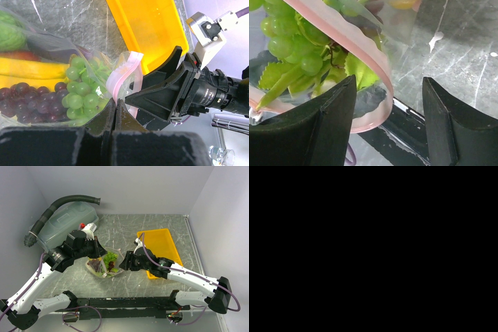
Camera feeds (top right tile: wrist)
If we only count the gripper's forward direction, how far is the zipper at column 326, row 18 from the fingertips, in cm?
1.0 centimetres

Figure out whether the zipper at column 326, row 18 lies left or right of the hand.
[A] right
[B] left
B

